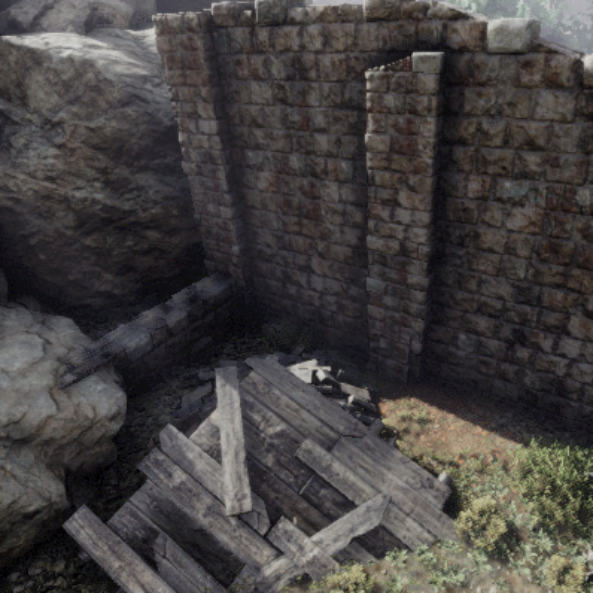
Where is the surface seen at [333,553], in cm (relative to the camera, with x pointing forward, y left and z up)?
(705, -58, -380)

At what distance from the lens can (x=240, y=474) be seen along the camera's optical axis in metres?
7.62

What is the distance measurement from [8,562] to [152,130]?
9.63 metres

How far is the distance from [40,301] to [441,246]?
10.9 m

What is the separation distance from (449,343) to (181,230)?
789 cm

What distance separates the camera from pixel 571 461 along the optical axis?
764 cm

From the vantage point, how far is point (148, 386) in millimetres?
11141

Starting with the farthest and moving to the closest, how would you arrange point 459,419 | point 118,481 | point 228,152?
point 228,152, point 459,419, point 118,481

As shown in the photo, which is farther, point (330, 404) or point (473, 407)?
point (473, 407)

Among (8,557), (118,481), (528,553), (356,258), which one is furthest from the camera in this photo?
(356,258)

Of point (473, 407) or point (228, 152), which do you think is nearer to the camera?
point (473, 407)

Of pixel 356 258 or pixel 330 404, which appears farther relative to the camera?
pixel 356 258

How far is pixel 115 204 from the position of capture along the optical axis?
12957 mm

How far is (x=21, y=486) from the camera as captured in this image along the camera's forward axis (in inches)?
306

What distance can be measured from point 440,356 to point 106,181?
371 inches

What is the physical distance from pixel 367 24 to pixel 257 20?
235cm

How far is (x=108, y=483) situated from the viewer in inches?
346

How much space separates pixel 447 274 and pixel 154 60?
11.3 m

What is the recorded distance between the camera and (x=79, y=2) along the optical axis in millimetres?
14962

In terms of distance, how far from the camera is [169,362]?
37.6 ft

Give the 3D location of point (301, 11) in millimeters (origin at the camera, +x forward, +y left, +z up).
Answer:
(8622, -140, 5146)

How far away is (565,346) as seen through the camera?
849 cm

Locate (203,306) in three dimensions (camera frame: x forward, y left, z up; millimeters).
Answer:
(11985, 2190, -231)
